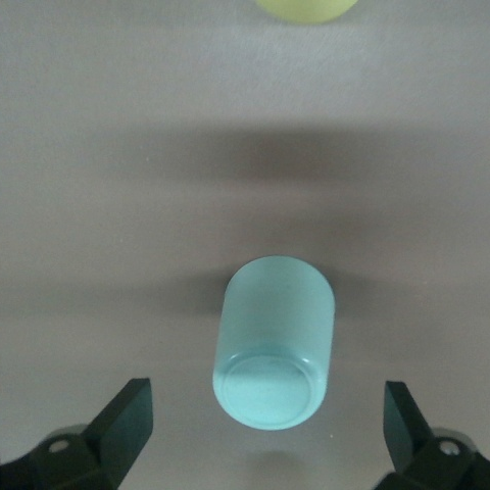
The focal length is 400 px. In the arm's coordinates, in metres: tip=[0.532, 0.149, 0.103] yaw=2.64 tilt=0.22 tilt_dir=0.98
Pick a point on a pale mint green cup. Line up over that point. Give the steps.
Pale mint green cup: pixel (274, 344)
Spot straight below the gripper: (276, 355)
Error right in the image ≈ -0.001 m
Error up in the image ≈ 0.004 m
Image right, in the arm's axes = (cos(yaw), sin(yaw)) = (cos(2.64), sin(2.64)) = (-0.877, 0.481)
Image up, in the arm's axes = (-sin(yaw), cos(yaw)) = (-0.481, -0.877)
Move = error right · image right + error up · image up = -0.001 · (-0.877, 0.481) + 0.004 · (-0.481, -0.877) = (-0.001, -0.004) m
Target = tip + move = (0.532, 0.149) + (-0.001, -0.004) = (0.531, 0.145) m
Length of the move = √((-0.001)² + (-0.004)²) = 0.004 m
Already lined up (within 0.02 m)? 0.004 < 0.02, so yes
